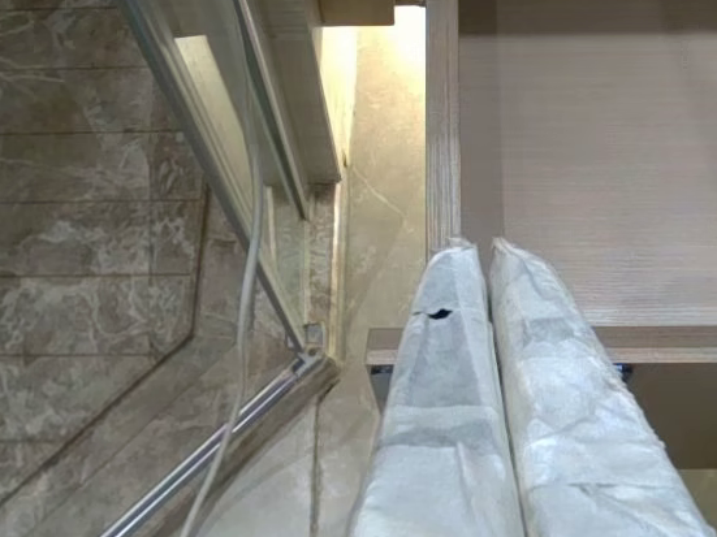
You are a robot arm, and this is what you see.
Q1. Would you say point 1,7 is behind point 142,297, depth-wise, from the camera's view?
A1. yes

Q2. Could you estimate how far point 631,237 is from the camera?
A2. 54.1 centimeters

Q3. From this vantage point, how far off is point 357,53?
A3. 91.3 centimeters

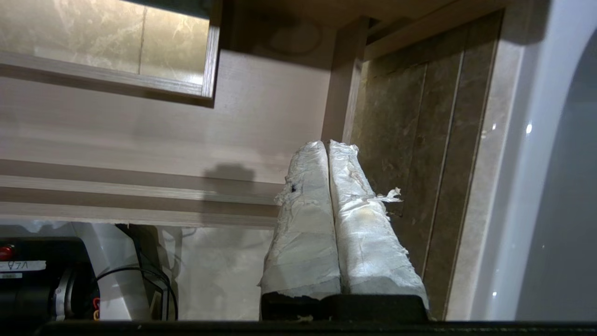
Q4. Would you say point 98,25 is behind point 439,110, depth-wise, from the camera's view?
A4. yes

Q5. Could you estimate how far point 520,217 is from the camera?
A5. 41.6 centimeters

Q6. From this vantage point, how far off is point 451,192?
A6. 44.9 centimeters

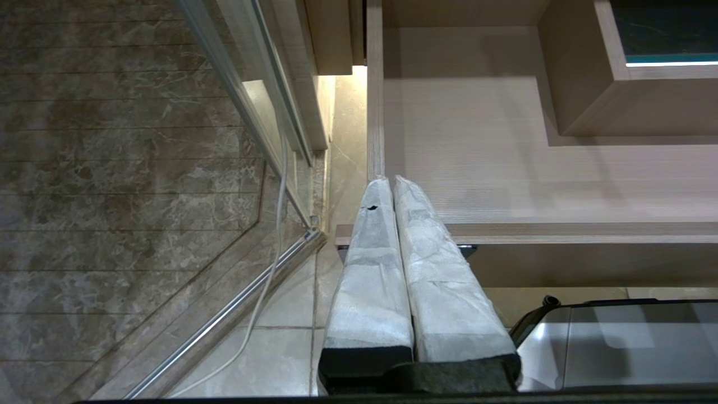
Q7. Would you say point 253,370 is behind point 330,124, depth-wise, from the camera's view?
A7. no

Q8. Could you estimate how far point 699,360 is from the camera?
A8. 41.7 centimeters

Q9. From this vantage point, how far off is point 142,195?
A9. 74.6 centimeters

